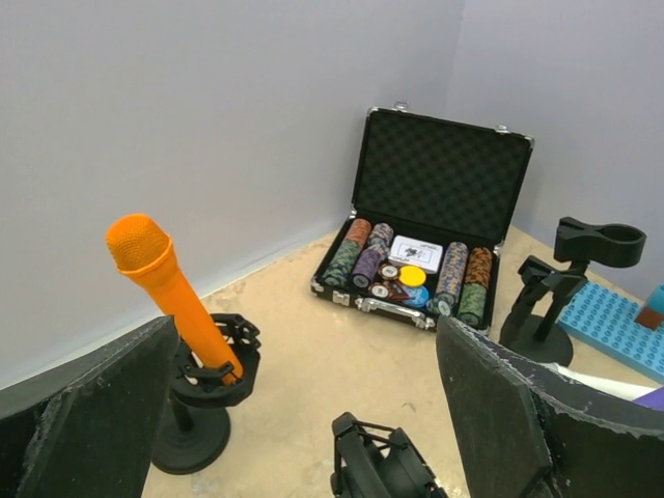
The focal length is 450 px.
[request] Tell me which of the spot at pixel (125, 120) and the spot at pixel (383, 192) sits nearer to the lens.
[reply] the spot at pixel (125, 120)
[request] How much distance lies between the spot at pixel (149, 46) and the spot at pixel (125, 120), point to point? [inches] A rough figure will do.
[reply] ~4 in
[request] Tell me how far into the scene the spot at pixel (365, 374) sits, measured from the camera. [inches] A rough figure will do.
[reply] ~26 in
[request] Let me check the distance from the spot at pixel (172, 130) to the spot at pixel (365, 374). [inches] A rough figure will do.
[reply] ~18 in
